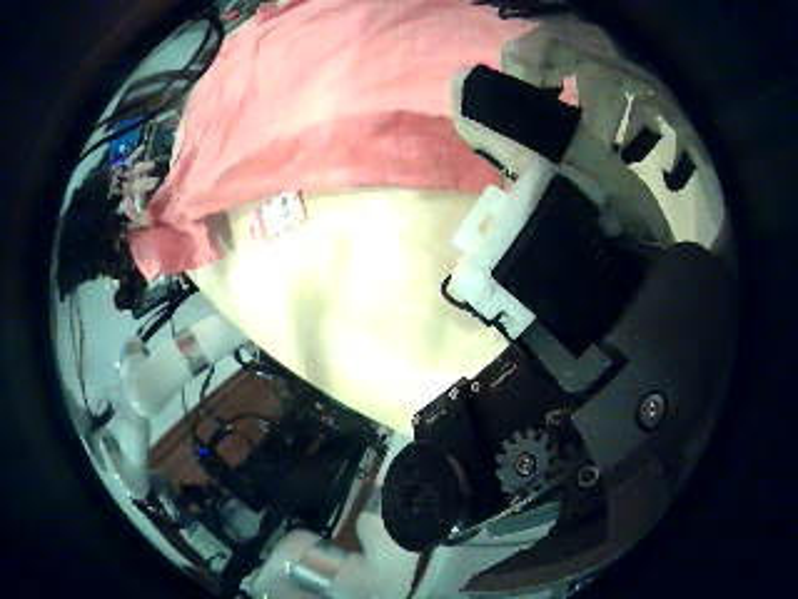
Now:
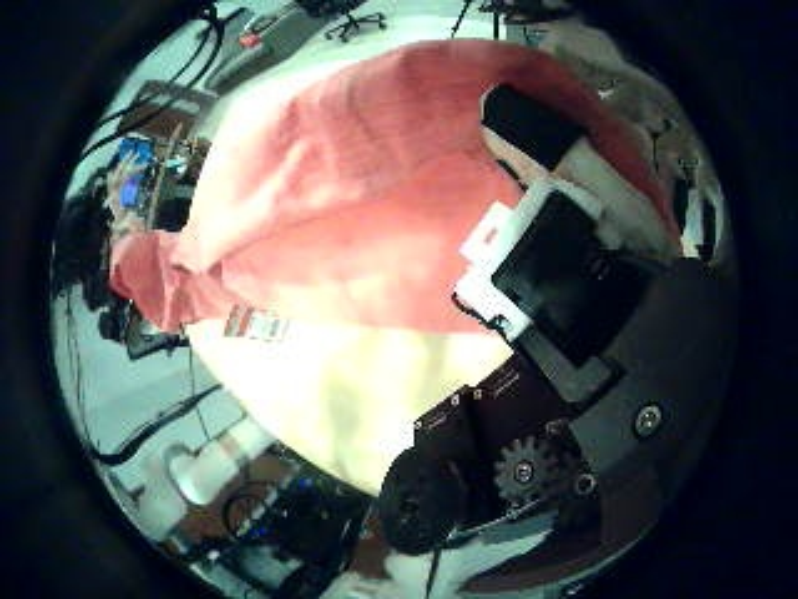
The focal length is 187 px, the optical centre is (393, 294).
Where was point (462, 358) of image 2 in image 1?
[426, 60]
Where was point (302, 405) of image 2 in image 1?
[243, 243]
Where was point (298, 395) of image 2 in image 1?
[238, 228]
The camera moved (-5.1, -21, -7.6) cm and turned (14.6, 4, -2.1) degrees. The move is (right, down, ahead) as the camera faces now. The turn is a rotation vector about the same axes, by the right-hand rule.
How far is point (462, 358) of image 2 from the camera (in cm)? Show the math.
In image 1: (426, 60)
Lens distortion: too large to triangulate
Depth ~ 18.7 cm
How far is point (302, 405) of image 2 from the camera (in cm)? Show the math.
In image 1: (243, 243)
Lens distortion: too large to triangulate
Depth ~ 26.8 cm
